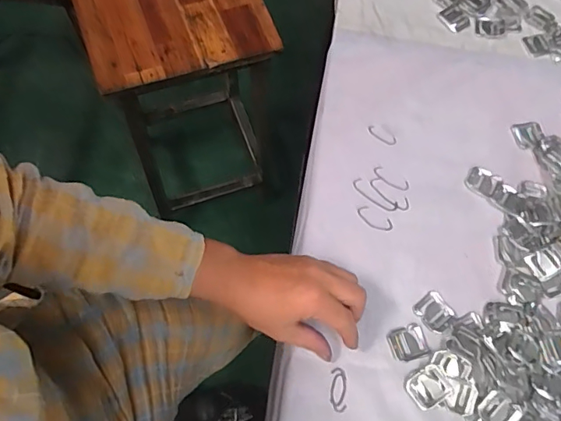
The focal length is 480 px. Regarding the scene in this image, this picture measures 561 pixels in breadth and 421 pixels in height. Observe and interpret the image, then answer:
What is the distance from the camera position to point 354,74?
56.0 cm

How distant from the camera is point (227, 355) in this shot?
740mm

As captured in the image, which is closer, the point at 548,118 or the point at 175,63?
the point at 548,118

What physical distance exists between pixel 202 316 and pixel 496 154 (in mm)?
409

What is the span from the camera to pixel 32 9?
137.5cm

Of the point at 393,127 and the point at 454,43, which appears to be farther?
the point at 454,43

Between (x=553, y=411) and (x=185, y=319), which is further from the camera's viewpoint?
(x=185, y=319)

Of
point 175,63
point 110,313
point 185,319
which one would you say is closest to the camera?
point 110,313

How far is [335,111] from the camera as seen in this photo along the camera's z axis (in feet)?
1.790

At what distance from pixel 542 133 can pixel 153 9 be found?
0.617 metres

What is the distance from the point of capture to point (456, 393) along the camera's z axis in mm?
432

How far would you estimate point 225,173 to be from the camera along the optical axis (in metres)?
1.501

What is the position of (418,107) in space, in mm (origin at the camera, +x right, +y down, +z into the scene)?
(157, -117, 548)

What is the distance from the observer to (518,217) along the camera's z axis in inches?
19.78

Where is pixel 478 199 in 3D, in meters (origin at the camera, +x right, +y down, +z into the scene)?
(0.212, -0.011, 0.512)

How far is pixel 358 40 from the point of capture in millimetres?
585

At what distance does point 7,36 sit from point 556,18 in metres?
1.429

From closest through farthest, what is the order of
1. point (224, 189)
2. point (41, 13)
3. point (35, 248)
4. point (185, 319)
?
point (35, 248)
point (185, 319)
point (224, 189)
point (41, 13)

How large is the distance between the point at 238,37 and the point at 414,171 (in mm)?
409

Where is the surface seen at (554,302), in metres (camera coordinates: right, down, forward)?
(0.270, 0.090, 0.473)

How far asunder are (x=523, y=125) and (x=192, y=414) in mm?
905

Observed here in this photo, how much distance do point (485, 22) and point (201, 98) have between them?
826 mm

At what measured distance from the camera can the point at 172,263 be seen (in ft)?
1.278
